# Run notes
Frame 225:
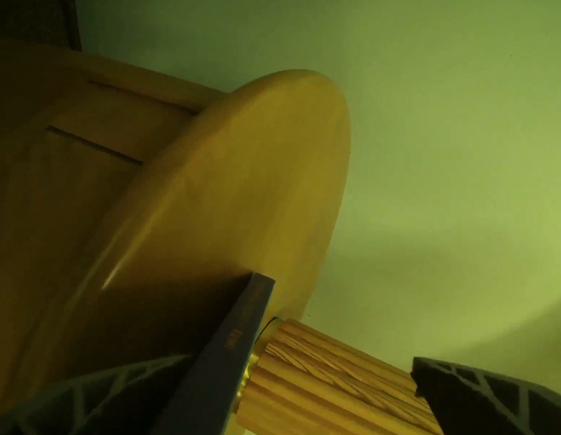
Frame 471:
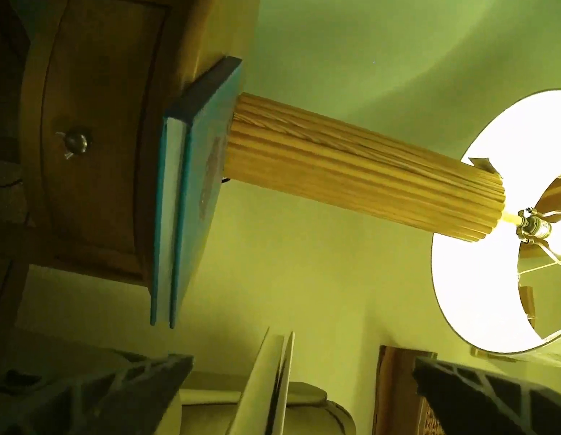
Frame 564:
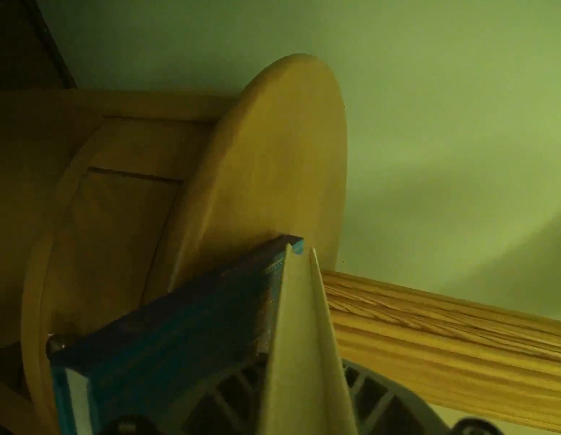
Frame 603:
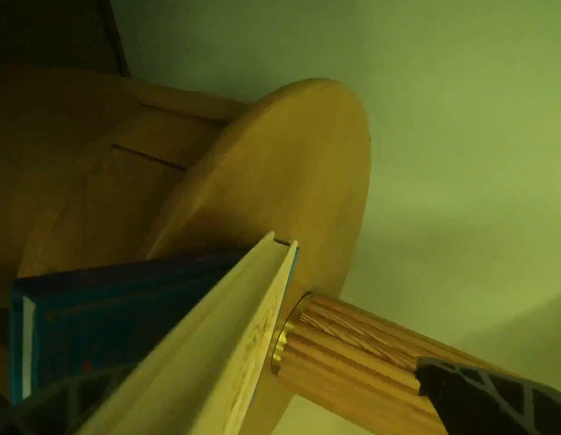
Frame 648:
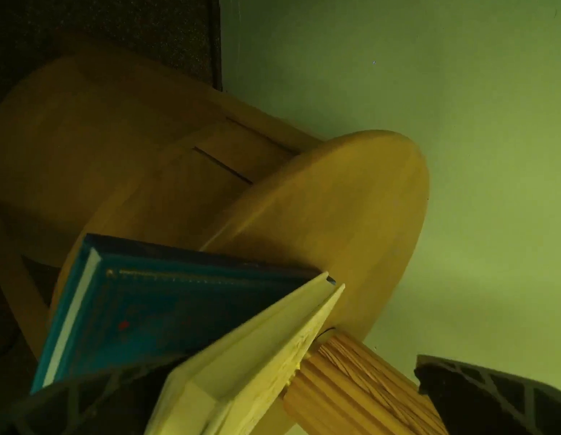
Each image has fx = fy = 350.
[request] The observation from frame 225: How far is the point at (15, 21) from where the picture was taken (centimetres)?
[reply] 56.7
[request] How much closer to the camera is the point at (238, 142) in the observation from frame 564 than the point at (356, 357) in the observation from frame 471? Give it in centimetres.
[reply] 108.1
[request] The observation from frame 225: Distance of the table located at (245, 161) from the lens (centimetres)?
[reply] 16.8
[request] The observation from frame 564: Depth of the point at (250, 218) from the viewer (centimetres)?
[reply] 21.1
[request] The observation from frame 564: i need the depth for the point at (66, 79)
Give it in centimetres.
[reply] 74.8
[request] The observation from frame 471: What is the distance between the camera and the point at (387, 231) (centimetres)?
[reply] 143.8
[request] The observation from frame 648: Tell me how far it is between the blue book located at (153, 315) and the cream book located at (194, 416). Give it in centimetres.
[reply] 7.8
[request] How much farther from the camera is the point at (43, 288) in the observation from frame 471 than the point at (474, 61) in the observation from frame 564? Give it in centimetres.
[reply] 64.1
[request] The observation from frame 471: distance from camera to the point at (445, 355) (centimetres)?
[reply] 133.2
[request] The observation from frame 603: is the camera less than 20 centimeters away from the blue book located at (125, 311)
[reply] yes
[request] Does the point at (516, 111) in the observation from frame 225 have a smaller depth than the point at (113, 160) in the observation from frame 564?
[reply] no
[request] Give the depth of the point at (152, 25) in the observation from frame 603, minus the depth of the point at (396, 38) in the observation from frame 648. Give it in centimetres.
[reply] 16.8
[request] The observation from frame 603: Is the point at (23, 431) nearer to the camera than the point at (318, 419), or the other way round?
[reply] point at (23, 431)
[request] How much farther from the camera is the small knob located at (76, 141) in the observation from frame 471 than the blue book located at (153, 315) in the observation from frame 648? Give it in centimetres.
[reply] 9.5
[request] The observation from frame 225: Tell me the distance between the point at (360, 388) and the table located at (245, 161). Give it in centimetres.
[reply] 22.5
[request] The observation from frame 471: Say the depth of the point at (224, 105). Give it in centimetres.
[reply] 29.6
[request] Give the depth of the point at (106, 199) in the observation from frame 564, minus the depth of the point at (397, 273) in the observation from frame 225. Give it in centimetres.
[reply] -43.2
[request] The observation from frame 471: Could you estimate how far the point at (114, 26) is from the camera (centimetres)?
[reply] 24.6
